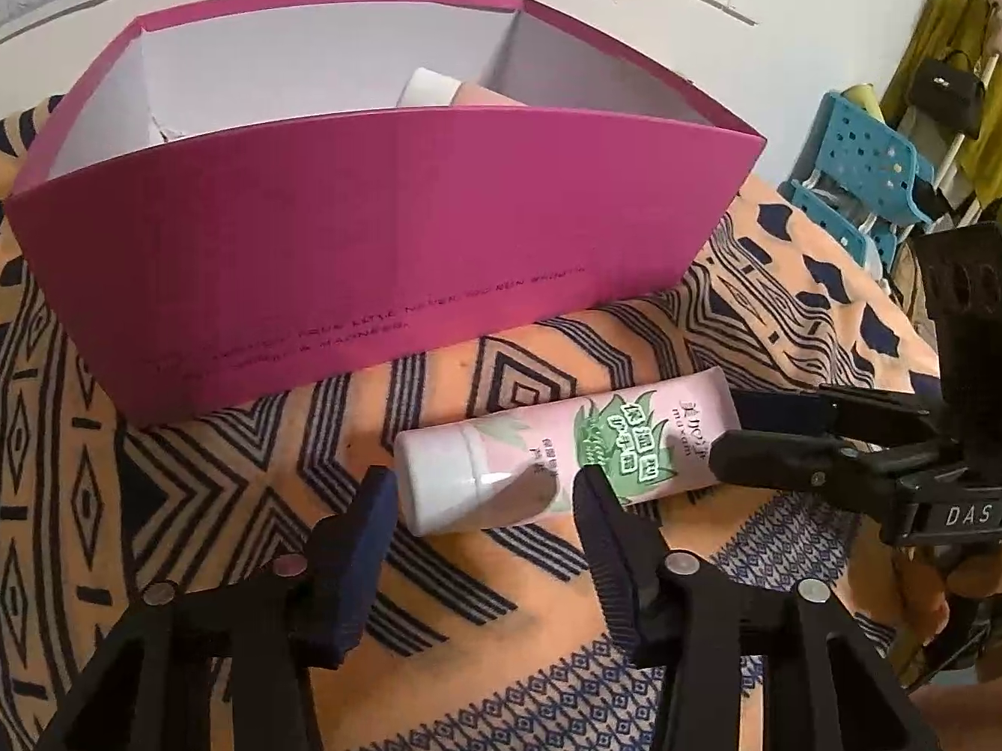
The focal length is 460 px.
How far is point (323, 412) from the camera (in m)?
0.161
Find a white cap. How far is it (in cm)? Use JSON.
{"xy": [436, 472], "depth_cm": 12.3}
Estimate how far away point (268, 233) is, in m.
0.107
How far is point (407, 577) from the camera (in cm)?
13.0
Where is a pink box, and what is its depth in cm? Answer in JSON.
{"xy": [228, 211], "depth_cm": 9.6}
